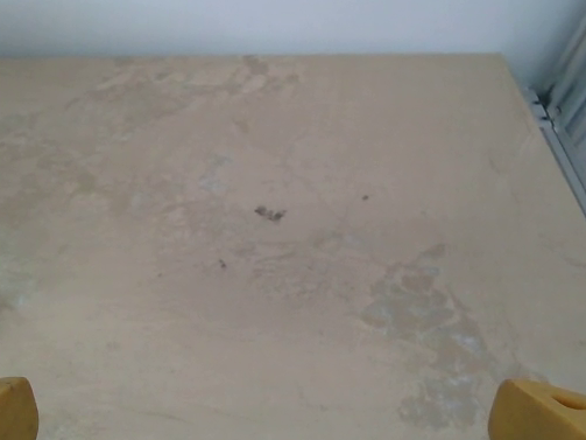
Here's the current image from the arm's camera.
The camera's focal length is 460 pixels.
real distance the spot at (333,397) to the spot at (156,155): 0.314 m
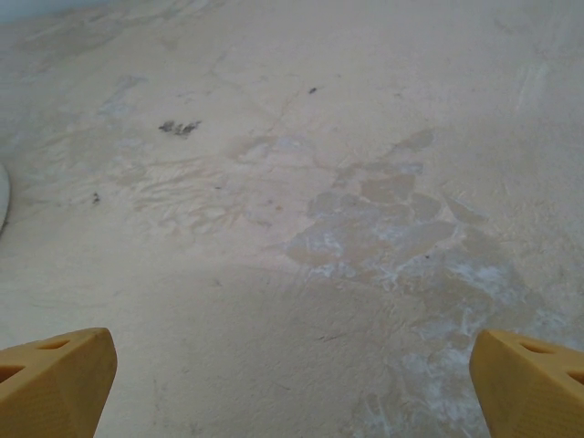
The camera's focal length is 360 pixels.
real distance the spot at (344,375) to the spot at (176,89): 0.249 m
